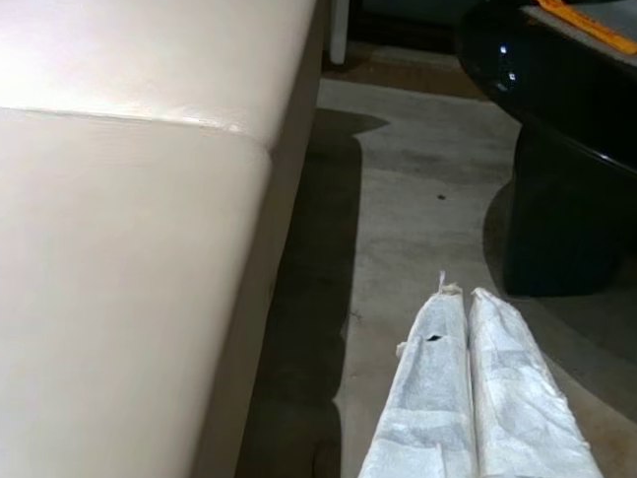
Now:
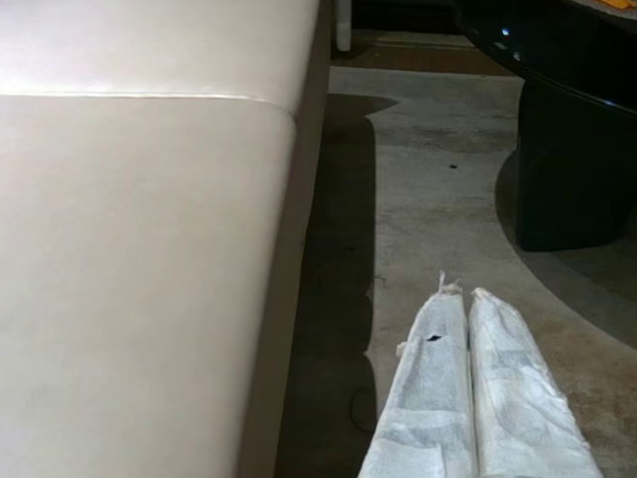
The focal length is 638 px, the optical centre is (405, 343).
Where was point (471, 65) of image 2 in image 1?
[467, 89]
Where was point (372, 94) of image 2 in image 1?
[363, 112]
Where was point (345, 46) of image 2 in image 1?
[338, 59]
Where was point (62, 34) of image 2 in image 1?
[22, 36]
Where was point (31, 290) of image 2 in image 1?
out of view
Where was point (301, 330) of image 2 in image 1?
[267, 370]
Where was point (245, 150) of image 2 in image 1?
[210, 191]
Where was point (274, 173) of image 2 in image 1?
[239, 222]
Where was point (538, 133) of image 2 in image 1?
[533, 178]
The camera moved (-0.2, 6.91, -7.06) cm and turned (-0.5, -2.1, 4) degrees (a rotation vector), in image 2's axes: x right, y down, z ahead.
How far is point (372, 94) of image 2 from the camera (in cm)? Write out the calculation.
Same point in image 1: (363, 112)
Lens distortion: small
Without the rotation = (363, 112) rotated by (0.5, 2.1, -4) degrees = (370, 109)
Shift in y = 109 − 94 = 15 px
Pixels from centre = 109 − 343 = -234 px
Depth = (focal length × move down − pixels from centre × move ahead) / shift = (638 × 6.91 − (-234) × (-7.06)) / 15 = (4408.58 − 1652.04) / 15 = 2756.54 / 15 = 183.8 cm
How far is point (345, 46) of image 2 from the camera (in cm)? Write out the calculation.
Same point in image 1: (338, 59)
Lens distortion: small
Without the rotation = (338, 59) rotated by (0.5, 2.1, -4) degrees = (342, 58)
Shift in y = 58 − 46 = 12 px
Pixels from centre = 58 − 343 = -285 px
Depth = (focal length × move down − pixels from centre × move ahead) / shift = (638 × 6.91 − (-285) × (-7.06)) / 12 = (4408.58 − 2012.1) / 12 = 2396.48 / 12 = 199.7 cm
